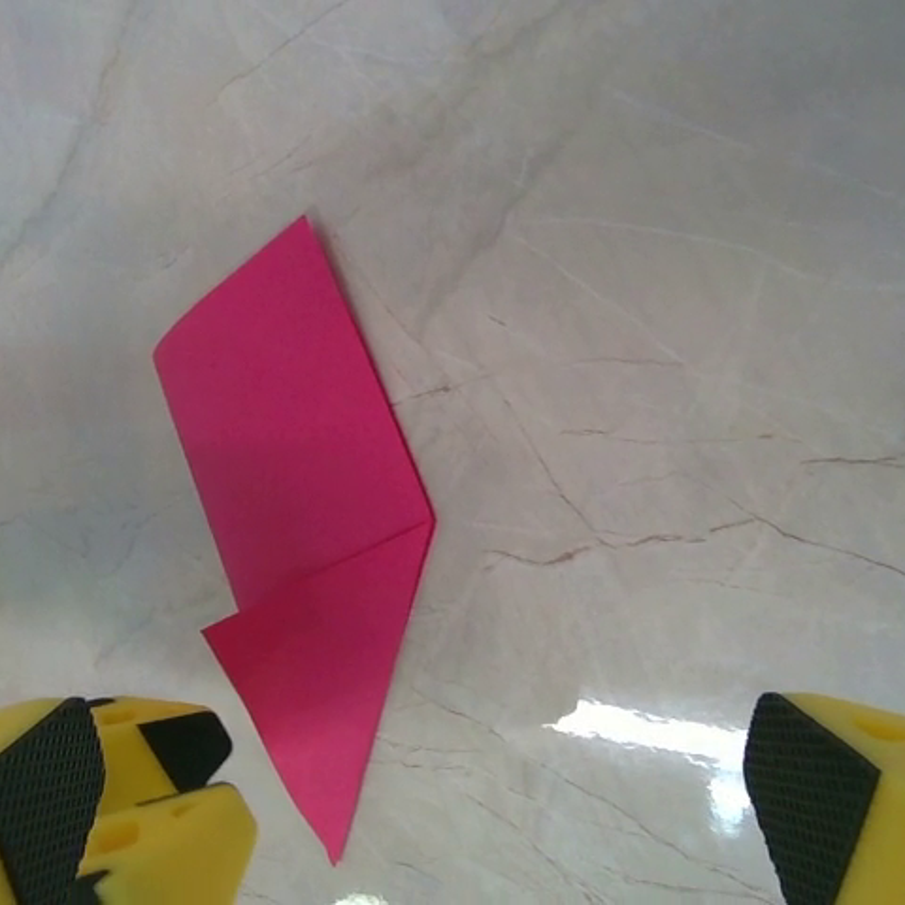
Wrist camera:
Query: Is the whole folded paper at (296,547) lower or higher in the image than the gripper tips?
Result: Higher
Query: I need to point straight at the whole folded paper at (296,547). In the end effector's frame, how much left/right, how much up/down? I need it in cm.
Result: Left by 3.9 cm, down by 6.2 cm
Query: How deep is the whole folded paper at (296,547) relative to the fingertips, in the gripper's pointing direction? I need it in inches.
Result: 5.4 in
